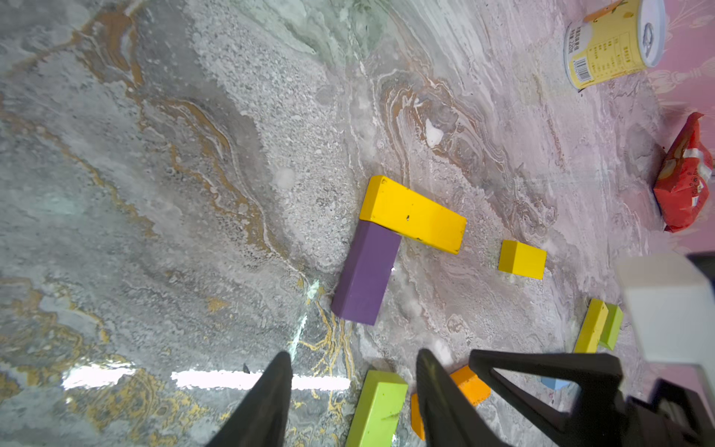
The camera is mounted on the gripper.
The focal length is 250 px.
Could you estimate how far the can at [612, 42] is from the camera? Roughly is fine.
Estimated at 26 cm.
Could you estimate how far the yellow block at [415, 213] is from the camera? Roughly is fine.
Estimated at 18 cm.
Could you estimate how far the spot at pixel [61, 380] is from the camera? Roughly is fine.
Estimated at 11 cm.
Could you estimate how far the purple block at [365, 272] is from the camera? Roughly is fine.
Estimated at 16 cm.
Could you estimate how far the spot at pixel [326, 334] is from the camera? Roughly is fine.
Estimated at 17 cm.
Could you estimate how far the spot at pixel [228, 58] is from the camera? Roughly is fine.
Estimated at 13 cm.
